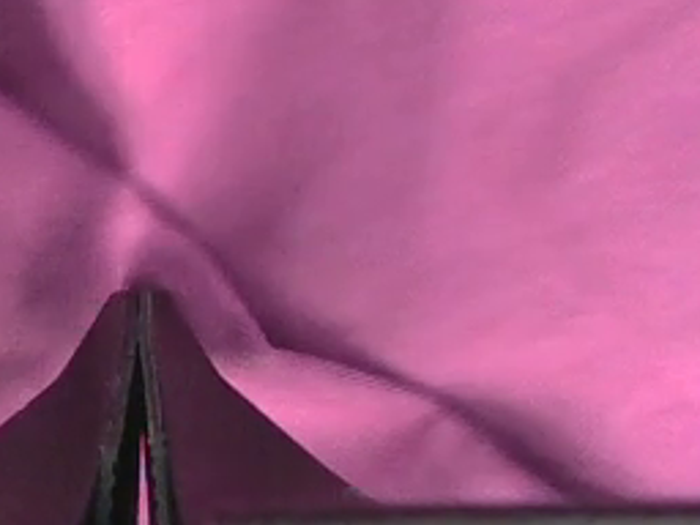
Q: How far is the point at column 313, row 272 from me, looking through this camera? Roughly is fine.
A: 14 centimetres
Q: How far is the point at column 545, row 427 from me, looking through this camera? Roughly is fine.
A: 16 centimetres
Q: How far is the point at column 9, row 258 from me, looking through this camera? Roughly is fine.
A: 12 centimetres
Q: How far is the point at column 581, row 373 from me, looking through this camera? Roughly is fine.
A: 15 centimetres
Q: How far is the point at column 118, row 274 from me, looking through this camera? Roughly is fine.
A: 13 centimetres
